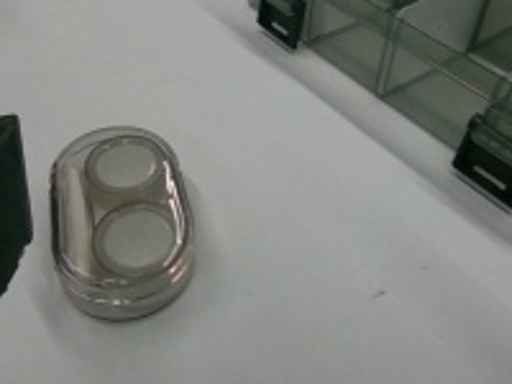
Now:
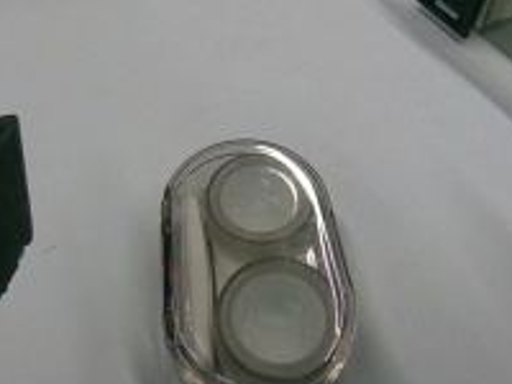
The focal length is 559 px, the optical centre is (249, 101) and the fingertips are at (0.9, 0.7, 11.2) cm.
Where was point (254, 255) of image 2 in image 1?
[119, 202]
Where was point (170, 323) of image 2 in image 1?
[57, 253]
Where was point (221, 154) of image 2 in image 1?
[97, 139]
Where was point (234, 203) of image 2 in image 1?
[105, 170]
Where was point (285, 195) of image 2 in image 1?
[144, 162]
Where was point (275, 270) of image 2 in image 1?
[135, 209]
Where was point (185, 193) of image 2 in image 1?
[68, 167]
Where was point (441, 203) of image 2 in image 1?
[271, 165]
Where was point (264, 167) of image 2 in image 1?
[130, 145]
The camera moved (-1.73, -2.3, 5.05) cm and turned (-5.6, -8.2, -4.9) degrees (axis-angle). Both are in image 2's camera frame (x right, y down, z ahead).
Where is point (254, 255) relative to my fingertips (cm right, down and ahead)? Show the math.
Match in image 1: (119, 202)
Lens distortion: small
Corrected for the turn = (119, 202) rotated by (5.6, 8.2, 4.9) degrees = (197, 137)
Parallax in y = 137 - 255 = -118 px
Pixels from centre = 137 - 101 = 36 px
Depth = (focal length × move down - pixels from centre × move ahead) / parallax = (559 × (-2.3) - 36 × 5.05) / (-118) = (-1285.7 - 181.8) / (-118) = -1467.5 / (-118) = 12.4 cm
Right of the camera = (x - centre x) × depth / focal length = (254 - 249) × 12.4 / 559 = 0.1 cm
Down from the camera = (y - centre y) × depth / focal length = (255 - 101) × 12.4 / 559 = 3.4 cm
From the fingertips = (right, down, depth) - fingertips = (0.1, 3.4, 12.4) - (0.9, 0.7, 11.2) = (-0.8, 2.7, 1.2) cm
Is that point where the fingertips would close? no
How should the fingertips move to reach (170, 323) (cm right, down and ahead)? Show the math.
Match in image 1: (57, 253)
Lens distortion: small
Corrected for the turn = (57, 253) rotated by (5.6, 8.2, 4.9) degrees = (136, 178)
Parallax in y = 178 - 323 = -145 px
Pixels from centre = 178 - 101 = 77 px
Depth = (focal length × move down - pixels from centre × move ahead) / parallax = (559 × (-2.3) - 77 × 5.05) / (-145) = (-1285.7 - 388.85) / (-145) = -1674.55 / (-145) = 11.5 cm
Right of the camera = (x - centre x) × depth / focal length = (170 - 249) × 11.5 / 559 = -1.6 cm
Down from the camera = (y - centre y) × depth / focal length = (323 - 101) × 11.5 / 559 = 4.6 cm
From the fingertips = (right, down, depth) - fingertips = (-1.6, 4.6, 11.5) - (0.9, 0.7, 11.2) = (-2.5, 3.9, 0.3) cm
Is that point where the fingertips would close? no
